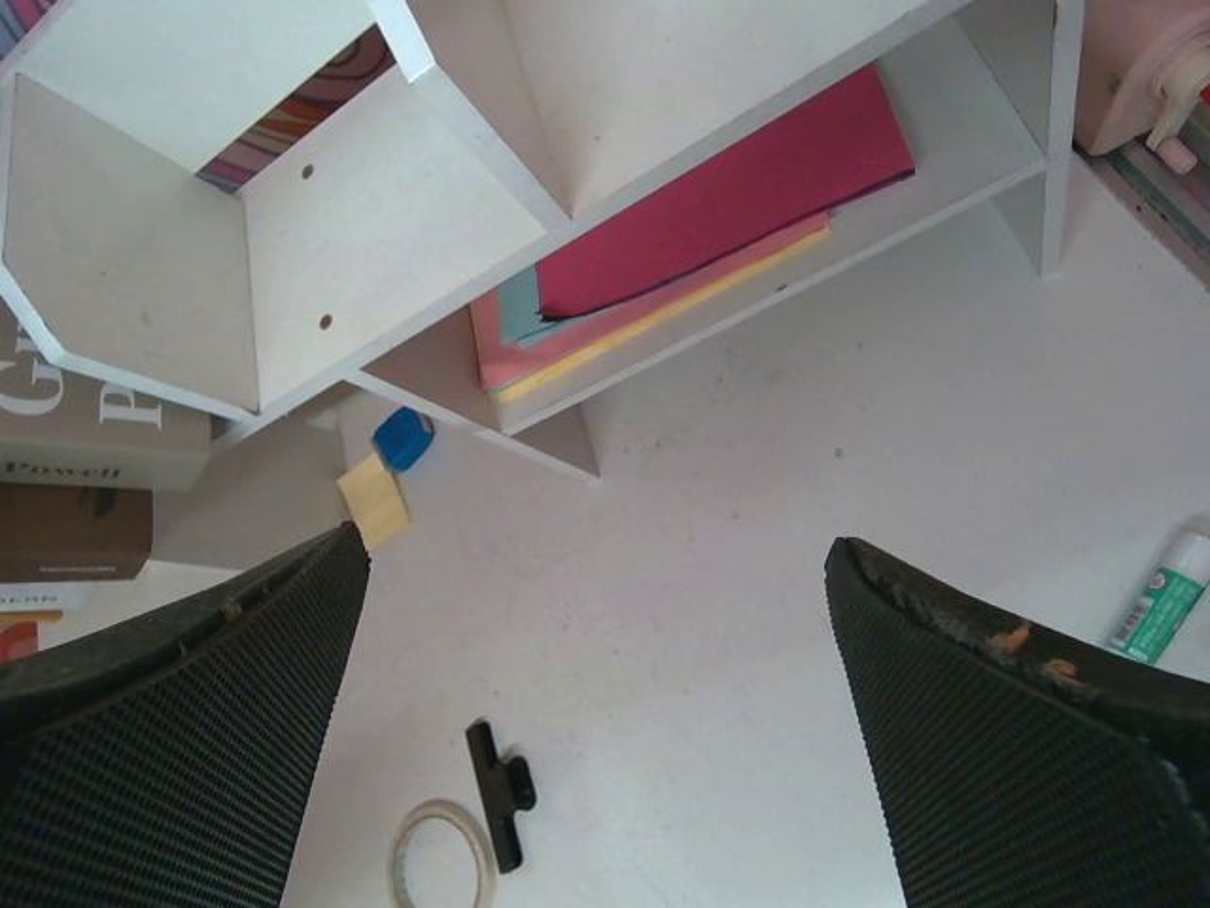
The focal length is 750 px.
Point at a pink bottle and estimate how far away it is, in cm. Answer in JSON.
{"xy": [1144, 65], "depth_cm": 38.6}
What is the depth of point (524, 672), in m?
0.547
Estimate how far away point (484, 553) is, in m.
0.590
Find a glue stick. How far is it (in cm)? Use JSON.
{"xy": [1175, 587], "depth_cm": 36.2}
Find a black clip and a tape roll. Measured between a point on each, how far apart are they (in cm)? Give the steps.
Black clip: pixel (505, 784), depth ≈ 52.2 cm
Tape roll: pixel (447, 812), depth ≈ 54.8 cm
Offset in the image plane ≈ 5.7 cm
Depth offset = 54.8 − 52.2 = 2.6 cm
Distance = √(offset in the image plane² + depth offset²) = √(5.7² + 2.6²) = 6.3 cm
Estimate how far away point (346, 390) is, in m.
0.704
